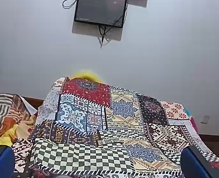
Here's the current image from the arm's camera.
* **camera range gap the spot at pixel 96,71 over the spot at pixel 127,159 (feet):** 4
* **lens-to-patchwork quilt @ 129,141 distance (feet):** 2
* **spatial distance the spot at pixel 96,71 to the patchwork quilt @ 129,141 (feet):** 4
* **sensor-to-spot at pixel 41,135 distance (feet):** 2
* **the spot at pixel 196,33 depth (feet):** 5
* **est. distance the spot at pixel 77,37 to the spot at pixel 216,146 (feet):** 6
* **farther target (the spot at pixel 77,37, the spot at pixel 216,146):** spot at pixel 216,146
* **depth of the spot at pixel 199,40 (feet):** 5
